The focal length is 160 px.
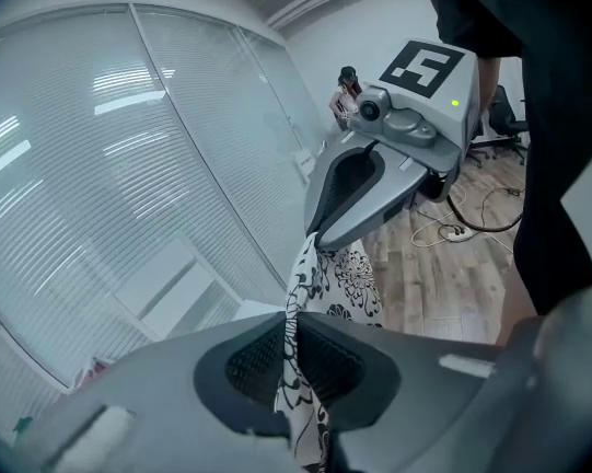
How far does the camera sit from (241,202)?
0.883 metres

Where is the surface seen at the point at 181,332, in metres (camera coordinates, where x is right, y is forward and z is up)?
(-0.486, 0.560, -0.417)

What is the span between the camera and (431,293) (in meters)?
0.744

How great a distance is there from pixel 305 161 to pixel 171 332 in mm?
1585

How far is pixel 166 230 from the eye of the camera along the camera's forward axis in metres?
0.555

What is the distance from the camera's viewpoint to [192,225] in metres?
0.649

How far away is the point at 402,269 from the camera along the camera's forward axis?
3.164ft

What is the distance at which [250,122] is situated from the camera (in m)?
0.966

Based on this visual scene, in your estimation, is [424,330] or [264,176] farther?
[264,176]

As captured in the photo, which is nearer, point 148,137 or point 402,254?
point 148,137

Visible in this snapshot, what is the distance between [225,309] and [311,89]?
271.9 centimetres

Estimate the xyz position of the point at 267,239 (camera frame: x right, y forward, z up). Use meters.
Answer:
(-0.181, 1.036, -0.018)

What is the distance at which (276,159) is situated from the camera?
117.0 cm

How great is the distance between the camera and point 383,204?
0.366ft

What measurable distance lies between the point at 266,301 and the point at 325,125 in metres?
2.388

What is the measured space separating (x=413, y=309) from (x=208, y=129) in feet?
4.763

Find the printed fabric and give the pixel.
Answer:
[291, 330]

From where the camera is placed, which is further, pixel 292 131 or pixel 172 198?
pixel 292 131
